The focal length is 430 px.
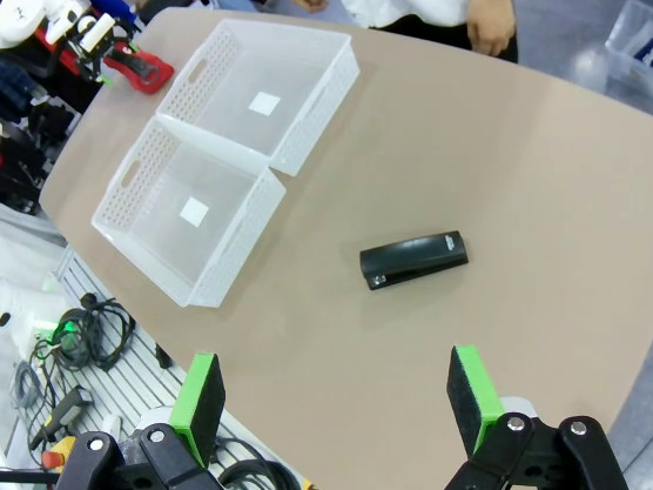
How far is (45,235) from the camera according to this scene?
2037mm

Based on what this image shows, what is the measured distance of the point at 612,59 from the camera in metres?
1.25

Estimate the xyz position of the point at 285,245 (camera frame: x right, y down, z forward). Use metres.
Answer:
(-0.054, 0.000, 0.566)

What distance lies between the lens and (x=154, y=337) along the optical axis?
61.0 cm

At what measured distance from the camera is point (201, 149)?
68.0 centimetres

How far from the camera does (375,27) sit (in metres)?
0.72

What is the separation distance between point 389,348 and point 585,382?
0.732 feet

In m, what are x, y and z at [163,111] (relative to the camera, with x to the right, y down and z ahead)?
(-0.279, -0.229, 0.673)

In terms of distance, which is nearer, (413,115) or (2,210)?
(413,115)

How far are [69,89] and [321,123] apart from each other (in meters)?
1.74

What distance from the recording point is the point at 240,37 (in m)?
0.69

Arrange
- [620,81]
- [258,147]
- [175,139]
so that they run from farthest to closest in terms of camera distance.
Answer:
[620,81] → [175,139] → [258,147]

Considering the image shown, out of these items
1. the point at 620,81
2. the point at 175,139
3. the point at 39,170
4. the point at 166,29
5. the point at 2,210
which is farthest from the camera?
the point at 39,170

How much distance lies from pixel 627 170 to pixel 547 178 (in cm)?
10.5

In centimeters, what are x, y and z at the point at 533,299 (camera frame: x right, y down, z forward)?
(22.4, 5.9, 42.3)

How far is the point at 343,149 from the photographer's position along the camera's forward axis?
1.894 feet

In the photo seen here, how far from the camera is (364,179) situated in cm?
55.0

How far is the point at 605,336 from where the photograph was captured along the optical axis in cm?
37.7

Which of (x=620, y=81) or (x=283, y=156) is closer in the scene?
(x=283, y=156)

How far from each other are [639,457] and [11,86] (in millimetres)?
2691

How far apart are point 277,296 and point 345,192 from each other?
162 mm

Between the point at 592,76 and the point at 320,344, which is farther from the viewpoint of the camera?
the point at 592,76

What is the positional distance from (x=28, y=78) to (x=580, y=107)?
193.2cm
